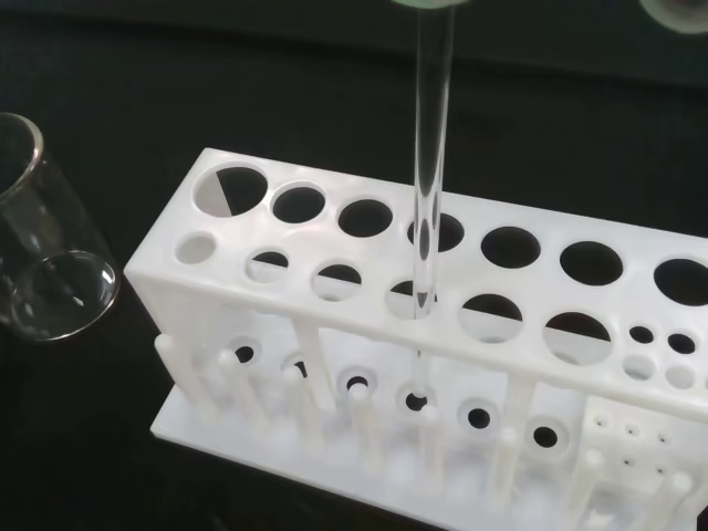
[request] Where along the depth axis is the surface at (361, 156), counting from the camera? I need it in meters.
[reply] 0.414 meters.
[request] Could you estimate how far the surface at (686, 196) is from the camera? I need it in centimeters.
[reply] 37.2 centimeters.
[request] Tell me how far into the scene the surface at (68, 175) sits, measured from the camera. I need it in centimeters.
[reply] 42.7 centimeters.
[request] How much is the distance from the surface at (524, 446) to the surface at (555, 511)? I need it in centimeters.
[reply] 2.9 centimeters.
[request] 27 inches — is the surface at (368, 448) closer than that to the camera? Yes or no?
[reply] Yes.
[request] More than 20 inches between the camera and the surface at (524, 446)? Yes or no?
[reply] No.
